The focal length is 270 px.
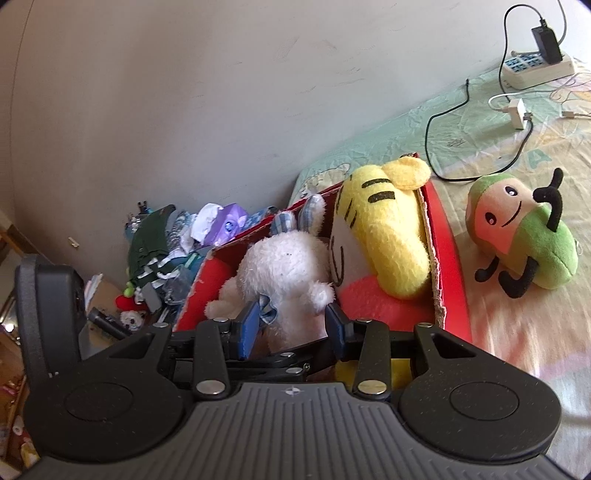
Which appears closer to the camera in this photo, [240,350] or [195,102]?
[240,350]

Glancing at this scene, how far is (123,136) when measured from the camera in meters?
0.68

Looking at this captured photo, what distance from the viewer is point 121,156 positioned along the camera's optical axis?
73.4 centimetres

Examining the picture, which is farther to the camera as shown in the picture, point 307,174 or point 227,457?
point 307,174

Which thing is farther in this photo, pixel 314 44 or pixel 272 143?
pixel 272 143

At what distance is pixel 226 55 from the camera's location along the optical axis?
0.49 meters

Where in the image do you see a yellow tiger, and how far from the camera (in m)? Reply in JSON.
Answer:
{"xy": [384, 229], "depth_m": 0.132}

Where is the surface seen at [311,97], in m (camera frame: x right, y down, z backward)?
(0.027, -0.323, -0.546)

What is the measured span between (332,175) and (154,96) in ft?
1.71

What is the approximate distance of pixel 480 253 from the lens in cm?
22.0

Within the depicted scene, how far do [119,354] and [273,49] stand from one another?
1.968ft

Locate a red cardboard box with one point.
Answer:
[449,259]

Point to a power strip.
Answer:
(536, 70)

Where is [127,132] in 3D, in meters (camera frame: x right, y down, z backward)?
(-0.525, -0.342, -0.671)

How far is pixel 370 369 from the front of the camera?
0.07 metres

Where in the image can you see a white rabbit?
(284, 273)

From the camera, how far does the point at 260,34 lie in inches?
17.66

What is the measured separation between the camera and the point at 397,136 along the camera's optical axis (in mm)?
508

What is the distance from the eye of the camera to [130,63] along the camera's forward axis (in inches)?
20.21

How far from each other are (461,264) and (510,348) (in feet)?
0.33

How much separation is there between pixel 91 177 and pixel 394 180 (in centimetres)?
110.9
